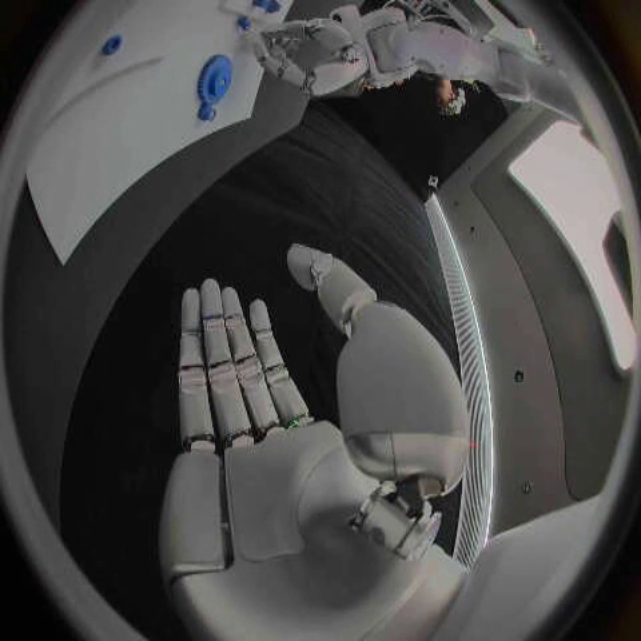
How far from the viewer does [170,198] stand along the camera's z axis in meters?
0.21

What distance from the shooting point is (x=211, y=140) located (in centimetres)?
22.8

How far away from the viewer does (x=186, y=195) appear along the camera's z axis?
9.86 inches

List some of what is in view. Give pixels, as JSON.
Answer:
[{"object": "blue gear", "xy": [214, 80]}]

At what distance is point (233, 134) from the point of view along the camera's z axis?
27.5 cm

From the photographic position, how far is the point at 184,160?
196 millimetres

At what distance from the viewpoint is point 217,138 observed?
23.8cm

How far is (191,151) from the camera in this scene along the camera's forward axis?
0.20 m

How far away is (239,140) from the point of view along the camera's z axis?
314mm
